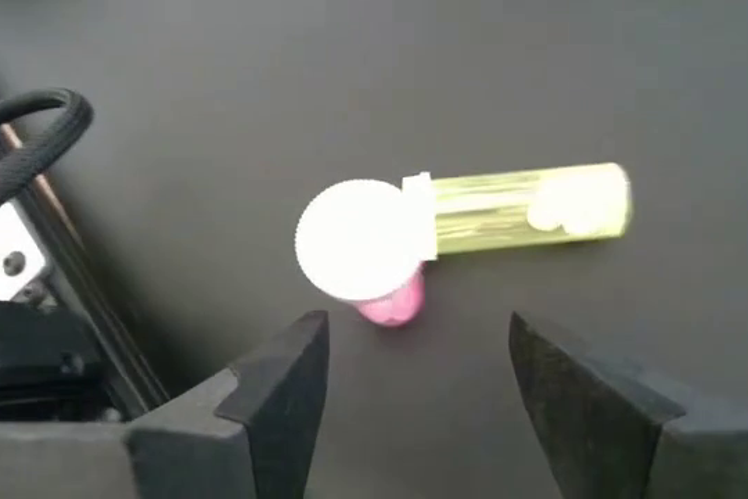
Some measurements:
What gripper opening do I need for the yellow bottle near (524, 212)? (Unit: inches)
0.9 inches
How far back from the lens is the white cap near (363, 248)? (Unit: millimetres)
90 millimetres, roughly.
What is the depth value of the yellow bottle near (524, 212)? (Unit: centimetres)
Roughly 13.5 centimetres from the viewpoint.
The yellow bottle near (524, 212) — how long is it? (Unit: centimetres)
Somewhere around 5.8 centimetres.
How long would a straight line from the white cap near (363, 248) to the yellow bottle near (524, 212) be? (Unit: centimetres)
6.6 centimetres
